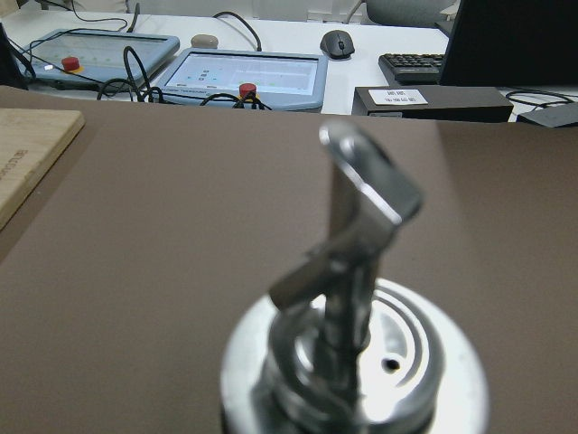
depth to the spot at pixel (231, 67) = 80 cm
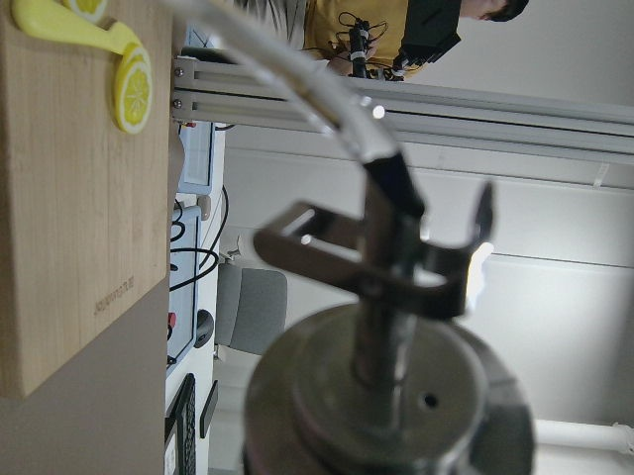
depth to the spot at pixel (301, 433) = 16 cm
